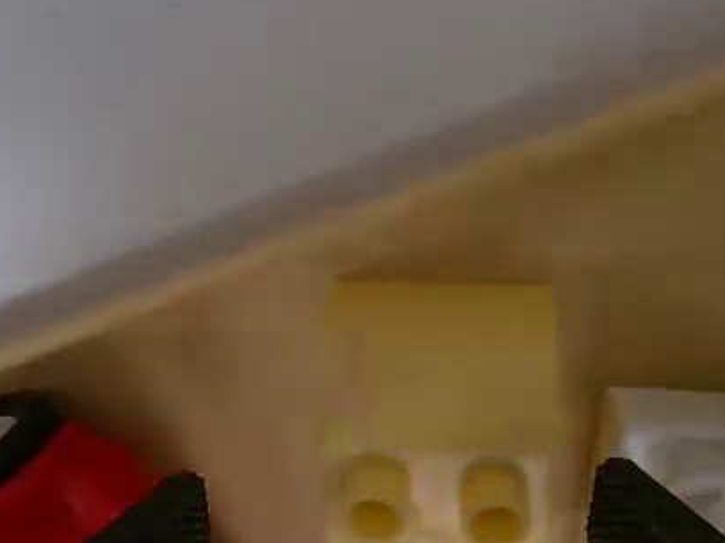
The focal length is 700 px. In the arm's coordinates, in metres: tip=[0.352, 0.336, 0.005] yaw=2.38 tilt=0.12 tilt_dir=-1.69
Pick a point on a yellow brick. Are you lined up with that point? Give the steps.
Yellow brick: pixel (444, 372)
Where the gripper would land: (402, 482)
Gap right in the image ≈ 0.006 m
Gap up in the image ≈ 0.014 m
Image right, in the arm's axes = (cos(yaw), sin(yaw)) = (cos(2.38), sin(2.38)) = (-0.724, 0.690)
Image up, in the arm's axes = (-sin(yaw), cos(yaw)) = (-0.690, -0.724)
Move = gap right × image right + gap up × image up = 0.006 × (-0.724, 0.690) + 0.014 × (-0.690, -0.724) = (-0.014, -0.006) m
Target = tip + move = (0.352, 0.336) + (-0.014, -0.006) = (0.338, 0.330) m
Distance to move = √((-0.014)² + (-0.006)²) = 0.015 m
Lined up (within 0.02 m)? 0.015 < 0.02, so yes
